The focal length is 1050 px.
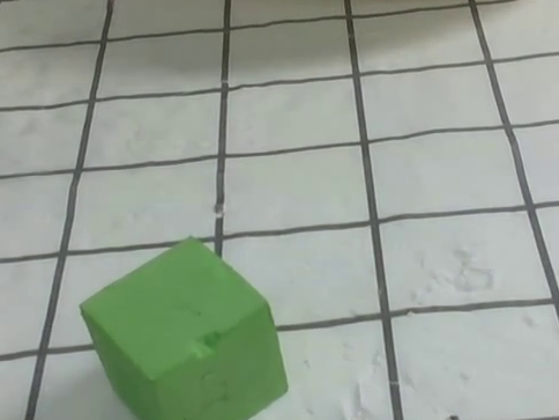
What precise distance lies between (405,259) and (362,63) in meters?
0.107

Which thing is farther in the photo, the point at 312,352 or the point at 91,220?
the point at 91,220

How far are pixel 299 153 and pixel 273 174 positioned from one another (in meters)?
0.014

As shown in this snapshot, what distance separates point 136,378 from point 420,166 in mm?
134

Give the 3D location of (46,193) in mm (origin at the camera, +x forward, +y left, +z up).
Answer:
(354, 77, 5)

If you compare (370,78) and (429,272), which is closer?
(429,272)

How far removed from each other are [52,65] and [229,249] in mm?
134

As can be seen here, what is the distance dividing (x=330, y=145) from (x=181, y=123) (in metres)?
0.056

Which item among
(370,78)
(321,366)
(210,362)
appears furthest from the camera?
(370,78)

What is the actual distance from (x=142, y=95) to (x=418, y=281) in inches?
5.58

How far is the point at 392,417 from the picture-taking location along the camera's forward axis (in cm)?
26.7

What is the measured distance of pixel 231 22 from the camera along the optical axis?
423mm

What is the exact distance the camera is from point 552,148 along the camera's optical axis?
34.2 centimetres

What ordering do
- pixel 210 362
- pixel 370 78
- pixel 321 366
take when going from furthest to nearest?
pixel 370 78, pixel 321 366, pixel 210 362

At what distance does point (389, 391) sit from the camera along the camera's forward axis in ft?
0.898

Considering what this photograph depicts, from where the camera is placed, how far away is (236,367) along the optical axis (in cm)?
25.6

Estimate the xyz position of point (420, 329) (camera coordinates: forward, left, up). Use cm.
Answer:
(28.9, -3.9, -3.3)

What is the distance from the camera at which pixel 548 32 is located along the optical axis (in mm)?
393

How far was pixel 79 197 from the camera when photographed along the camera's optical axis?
0.351 metres

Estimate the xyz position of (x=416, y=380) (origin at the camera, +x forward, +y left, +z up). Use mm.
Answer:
(275, -36, -45)

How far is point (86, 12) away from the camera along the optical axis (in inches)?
17.42

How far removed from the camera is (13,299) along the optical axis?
318 mm
